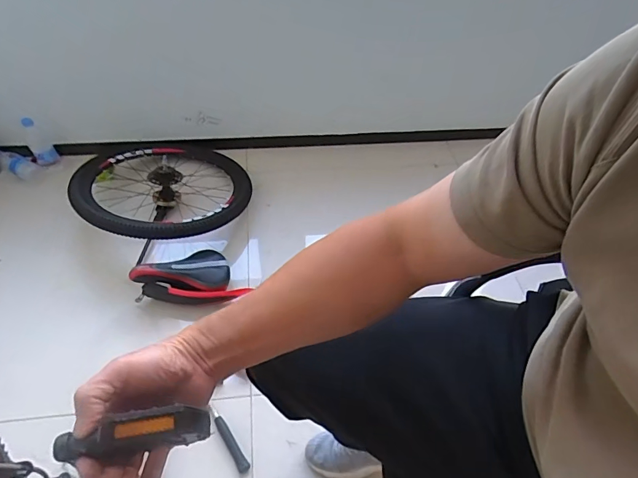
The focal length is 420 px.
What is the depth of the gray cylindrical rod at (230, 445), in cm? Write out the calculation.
Endpoints: (217, 415), (247, 473)
Actual span ≈ 14.4 cm
Span in the image = sqrt((247 - 217)^2 + (473 - 415)^2) = 65 px
Distance from the camera = focal length * actual span / span in the image = 420 * 14.4 / 65 = 93.0 cm
